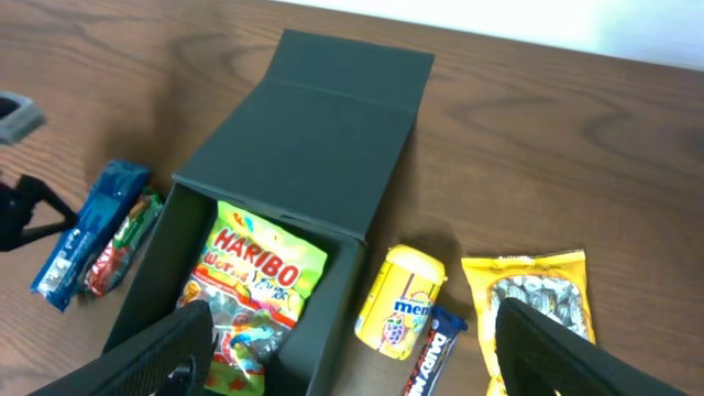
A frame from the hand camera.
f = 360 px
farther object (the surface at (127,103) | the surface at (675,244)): the surface at (127,103)
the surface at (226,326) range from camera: 14in
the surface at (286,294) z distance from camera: 14in
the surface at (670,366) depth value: 12in
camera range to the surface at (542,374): 3in
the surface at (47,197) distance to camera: 13in
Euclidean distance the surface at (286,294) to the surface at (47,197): 9in
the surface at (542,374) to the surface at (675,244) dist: 15in
